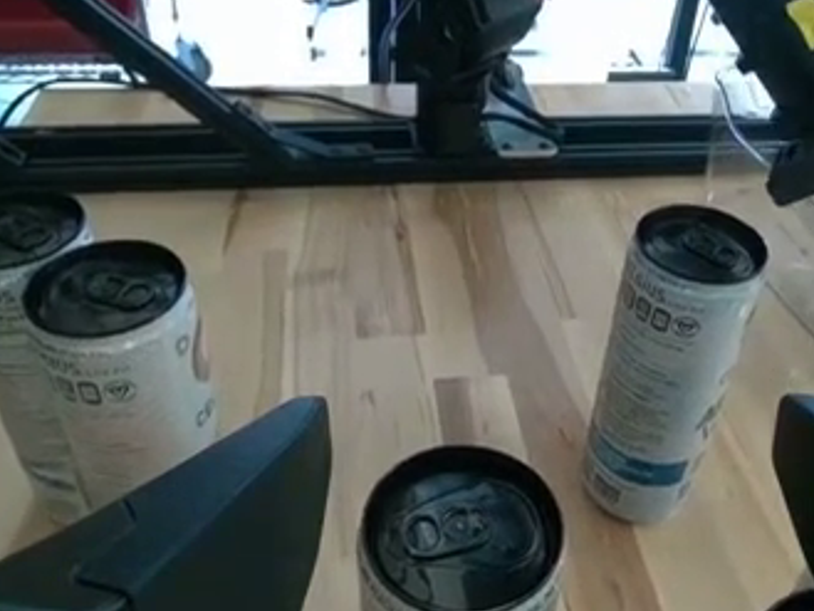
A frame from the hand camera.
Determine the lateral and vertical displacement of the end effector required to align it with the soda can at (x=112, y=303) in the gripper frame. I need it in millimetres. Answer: Shift 146 millimetres to the left and 50 millimetres down.
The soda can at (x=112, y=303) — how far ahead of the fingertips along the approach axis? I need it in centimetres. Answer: The soda can at (x=112, y=303): 17.3 centimetres.
